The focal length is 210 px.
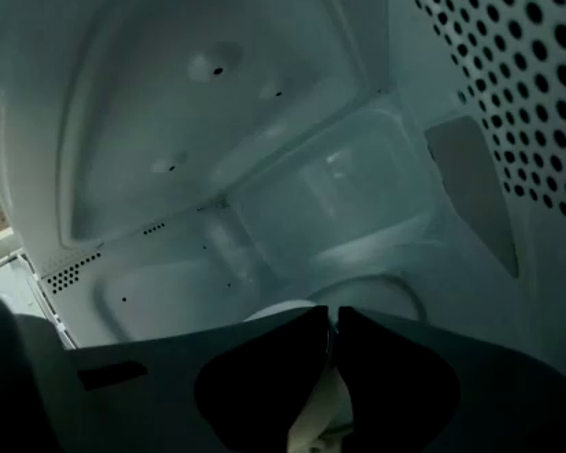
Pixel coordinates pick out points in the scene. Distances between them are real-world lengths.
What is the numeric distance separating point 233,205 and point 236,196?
0.062 feet

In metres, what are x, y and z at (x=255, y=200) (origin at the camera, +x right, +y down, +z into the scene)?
(-0.042, -0.039, 0.320)

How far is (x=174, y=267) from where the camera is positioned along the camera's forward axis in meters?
0.26

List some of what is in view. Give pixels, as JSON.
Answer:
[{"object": "bowl", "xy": [283, 309]}]

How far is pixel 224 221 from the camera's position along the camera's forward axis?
33.2cm

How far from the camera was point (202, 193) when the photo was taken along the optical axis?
0.27m

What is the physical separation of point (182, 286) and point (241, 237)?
0.382 ft

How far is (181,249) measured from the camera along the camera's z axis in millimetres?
276

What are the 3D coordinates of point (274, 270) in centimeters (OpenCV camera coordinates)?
(-1.5, 7.2, 34.5)

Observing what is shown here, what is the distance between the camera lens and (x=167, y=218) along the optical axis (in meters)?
0.26

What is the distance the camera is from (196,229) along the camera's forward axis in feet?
0.98

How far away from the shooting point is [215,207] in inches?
12.72

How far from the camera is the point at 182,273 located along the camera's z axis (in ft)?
0.89
